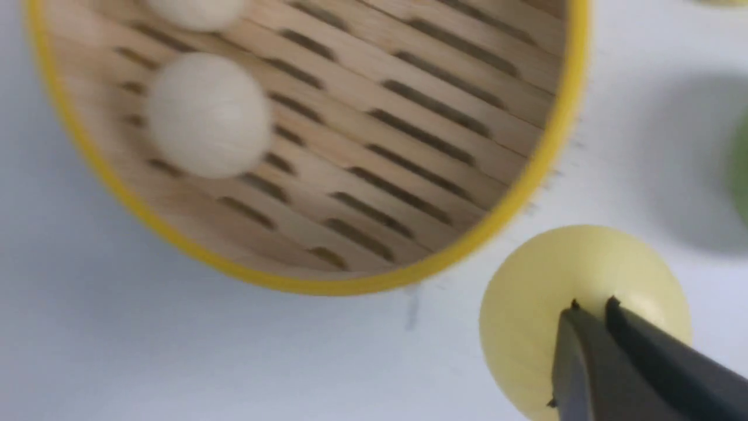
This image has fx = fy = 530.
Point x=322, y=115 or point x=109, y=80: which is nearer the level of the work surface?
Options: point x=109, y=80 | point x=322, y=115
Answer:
point x=322, y=115
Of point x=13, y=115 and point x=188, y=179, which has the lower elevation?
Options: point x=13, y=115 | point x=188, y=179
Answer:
point x=13, y=115
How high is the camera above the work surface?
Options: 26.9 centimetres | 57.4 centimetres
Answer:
26.9 centimetres
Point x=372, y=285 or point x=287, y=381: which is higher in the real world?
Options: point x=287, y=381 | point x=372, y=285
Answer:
point x=372, y=285
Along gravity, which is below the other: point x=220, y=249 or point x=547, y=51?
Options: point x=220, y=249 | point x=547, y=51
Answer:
point x=547, y=51
